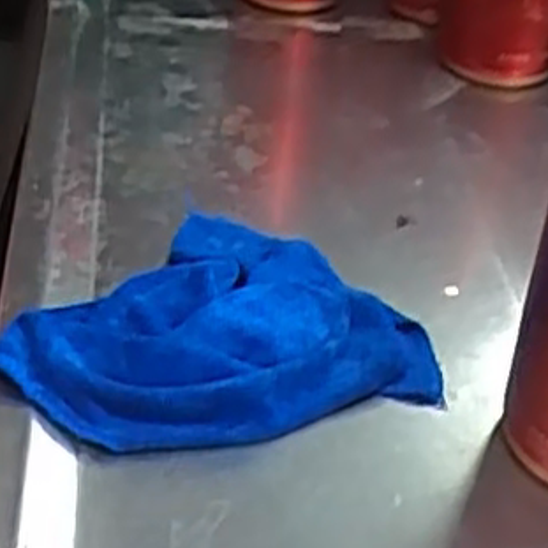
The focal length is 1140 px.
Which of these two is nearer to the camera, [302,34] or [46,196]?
[46,196]

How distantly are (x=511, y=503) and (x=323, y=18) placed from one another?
37.2 centimetres

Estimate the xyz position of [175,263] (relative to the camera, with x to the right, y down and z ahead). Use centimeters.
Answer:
(-4.4, -0.5, 50.9)

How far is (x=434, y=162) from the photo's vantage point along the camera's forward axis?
2.022 ft

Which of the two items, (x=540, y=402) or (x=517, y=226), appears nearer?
(x=540, y=402)

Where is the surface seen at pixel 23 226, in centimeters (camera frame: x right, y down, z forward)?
(-12.0, -2.3, 54.3)

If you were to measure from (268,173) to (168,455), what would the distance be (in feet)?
0.68

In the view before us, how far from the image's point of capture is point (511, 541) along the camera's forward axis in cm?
42.7

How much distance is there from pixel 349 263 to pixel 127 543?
0.20 m

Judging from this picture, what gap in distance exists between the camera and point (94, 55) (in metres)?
0.70

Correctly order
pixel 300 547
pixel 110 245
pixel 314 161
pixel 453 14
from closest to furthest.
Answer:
pixel 300 547 → pixel 110 245 → pixel 314 161 → pixel 453 14

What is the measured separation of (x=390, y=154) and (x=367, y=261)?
8.8 cm

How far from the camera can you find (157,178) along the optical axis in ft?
1.91

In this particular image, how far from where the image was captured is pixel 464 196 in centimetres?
59.5

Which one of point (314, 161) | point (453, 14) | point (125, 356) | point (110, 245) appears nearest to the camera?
point (125, 356)

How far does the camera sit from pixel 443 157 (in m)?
0.62

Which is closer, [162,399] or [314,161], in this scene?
[162,399]

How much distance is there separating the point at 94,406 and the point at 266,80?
30.5 centimetres

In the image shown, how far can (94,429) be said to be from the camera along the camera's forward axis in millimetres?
439

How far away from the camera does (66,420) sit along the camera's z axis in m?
0.44

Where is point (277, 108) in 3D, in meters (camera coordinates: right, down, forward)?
(0.002, -0.096, 0.671)

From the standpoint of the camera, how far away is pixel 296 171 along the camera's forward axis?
0.61m

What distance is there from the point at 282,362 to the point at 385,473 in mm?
59
